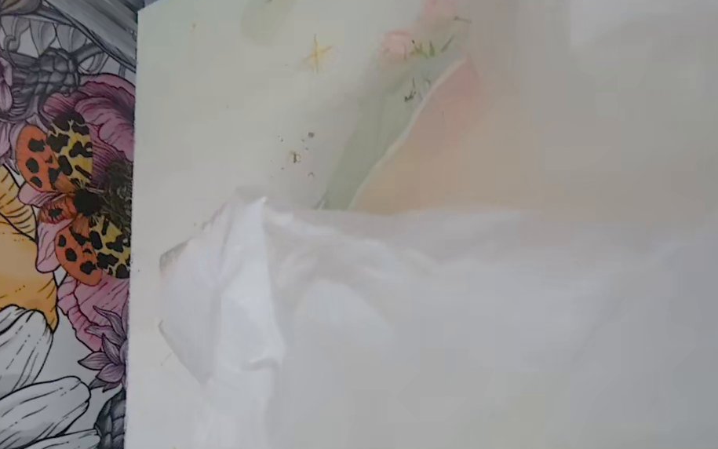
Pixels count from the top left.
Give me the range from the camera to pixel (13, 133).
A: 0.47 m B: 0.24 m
A: 0.47 m
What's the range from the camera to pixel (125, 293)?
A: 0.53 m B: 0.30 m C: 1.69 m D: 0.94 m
A: 0.53 m
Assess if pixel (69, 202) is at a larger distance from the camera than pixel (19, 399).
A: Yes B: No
A: Yes
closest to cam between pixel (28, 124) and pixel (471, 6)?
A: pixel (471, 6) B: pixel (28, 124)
A: pixel (471, 6)
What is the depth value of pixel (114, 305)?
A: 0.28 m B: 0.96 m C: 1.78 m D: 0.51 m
D: 0.51 m
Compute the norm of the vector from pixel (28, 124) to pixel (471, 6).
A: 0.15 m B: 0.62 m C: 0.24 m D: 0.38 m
D: 0.38 m
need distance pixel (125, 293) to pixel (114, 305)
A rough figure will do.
0.02 m
